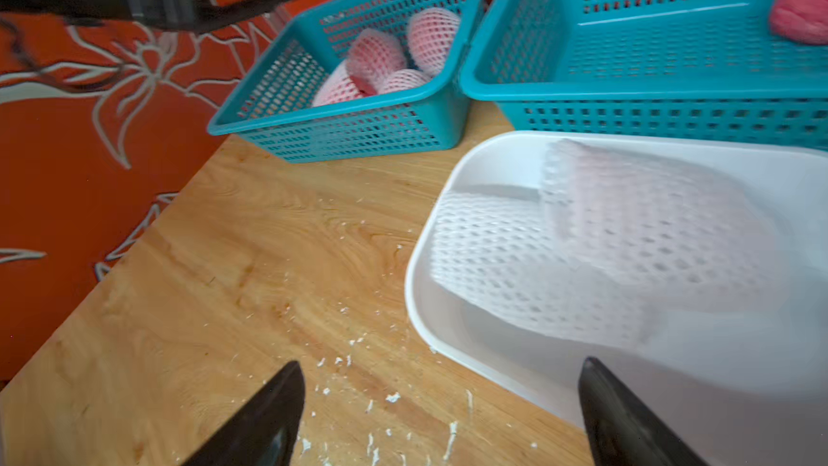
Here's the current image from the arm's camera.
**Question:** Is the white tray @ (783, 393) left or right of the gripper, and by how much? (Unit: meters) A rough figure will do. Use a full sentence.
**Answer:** The horizontal offset in the image from the tool tip to the white tray @ (783, 393) is 0.18 m to the right.

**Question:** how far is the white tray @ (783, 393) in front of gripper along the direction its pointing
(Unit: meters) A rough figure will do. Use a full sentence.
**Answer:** The remaining forward travel before the fingers are even with the white tray @ (783, 393) is 0.05 m.

